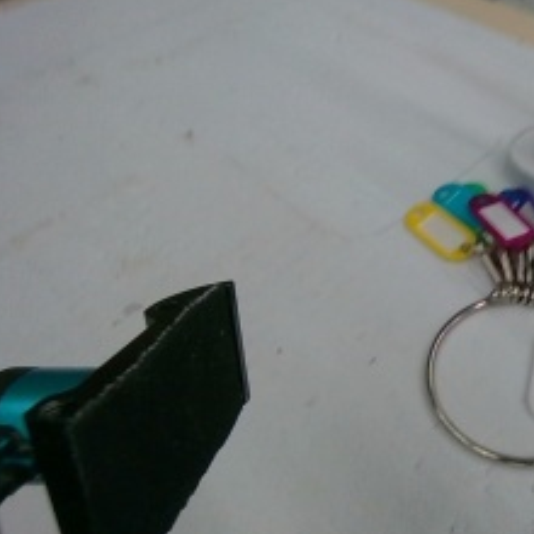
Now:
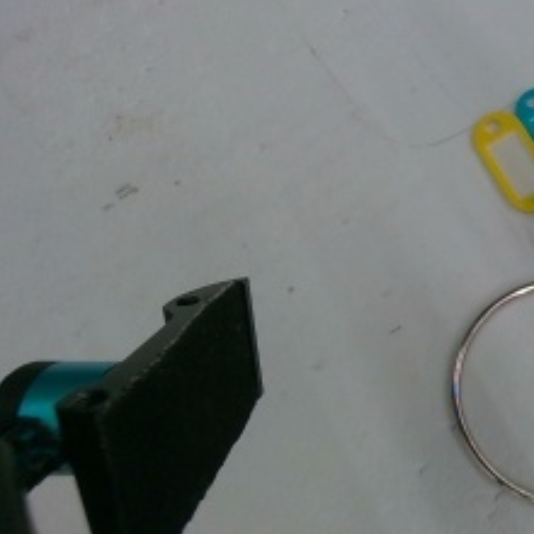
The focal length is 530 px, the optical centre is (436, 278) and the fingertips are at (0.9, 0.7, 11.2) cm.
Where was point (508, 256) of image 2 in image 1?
[450, 292]
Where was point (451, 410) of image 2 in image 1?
[431, 411]
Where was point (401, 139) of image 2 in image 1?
[352, 234]
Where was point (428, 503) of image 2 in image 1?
[429, 491]
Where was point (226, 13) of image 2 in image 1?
[206, 184]
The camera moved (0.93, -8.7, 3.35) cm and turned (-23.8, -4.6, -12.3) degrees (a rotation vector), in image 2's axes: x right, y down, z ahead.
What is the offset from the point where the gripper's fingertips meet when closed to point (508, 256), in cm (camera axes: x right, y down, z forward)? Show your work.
Same point in image 1: (450, 292)
Lens distortion: small
Corrected for the turn = (450, 292) rotated by (23.8, 4.6, 12.3) degrees = (517, 70)
Parallax in y = 70 − 256 = -186 px
Pixels from centre = 70 − 278 = -208 px
Depth = (focal length × move down − pixels from centre × move ahead) ÷ parallax = (530 × (-8.7) − (-208) × 3.35) ÷ (-186) = (-4611 − (-696.8)) ÷ (-186) = -3914.2 ÷ (-186) = 21.0 cm
Right of the camera = (x − centre x) × depth ÷ focal length = (508 − 436) × 21.0 ÷ 530 = 2.9 cm
Down from the camera = (y − centre y) × depth ÷ focal length = (256 − 278) × 21.0 ÷ 530 = -0.9 cm
From the fingertips = (right, down, depth) − fingertips = (2.9, -0.9, 21.0) − (0.9, 0.7, 11.2) = (2.0, -1.6, 9.8) cm
Between the fingers? no
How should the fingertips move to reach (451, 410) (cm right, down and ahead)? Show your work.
Same point in image 1: (431, 411)
Lens distortion: small
Corrected for the turn = (431, 411) rotated by (23.8, 4.6, 12.3) degrees = (469, 189)
Parallax in y = 189 − 410 = -221 px
Pixels from centre = 189 − 278 = -89 px
Depth = (focal length × move down − pixels from centre × move ahead) ÷ parallax = (530 × (-8.7) − (-89) × 3.35) ÷ (-221) = (-4611 − (-298.15)) ÷ (-221) = -4312.85 ÷ (-221) = 19.5 cm
Right of the camera = (x − centre x) × depth ÷ focal length = (451 − 436) × 19.5 ÷ 530 = 0.6 cm
Down from the camera = (y − centre y) × depth ÷ focal length = (410 − 278) × 19.5 ÷ 530 = 4.9 cm
From the fingertips = (right, down, depth) − fingertips = (0.6, 4.9, 19.5) − (0.9, 0.7, 11.2) = (-0.3, 4.2, 8.3) cm
Between the fingers? no
